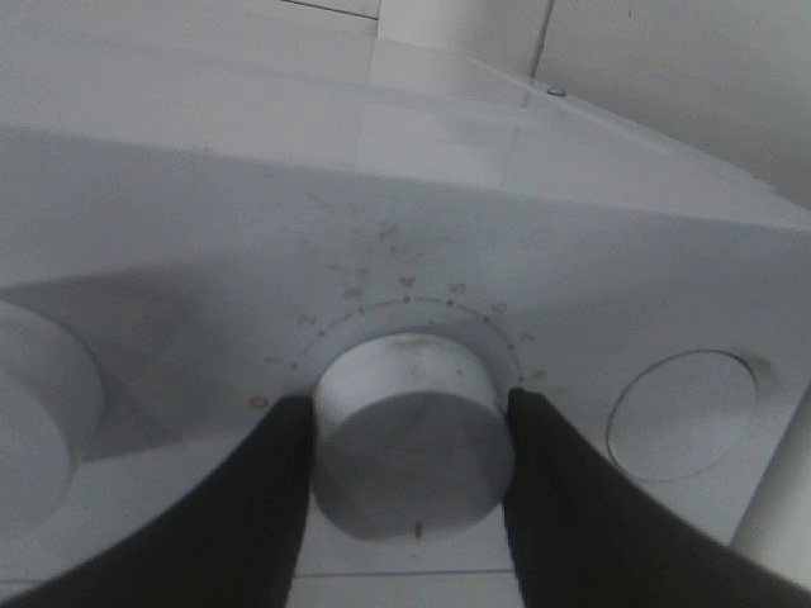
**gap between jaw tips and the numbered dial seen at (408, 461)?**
0.5 in

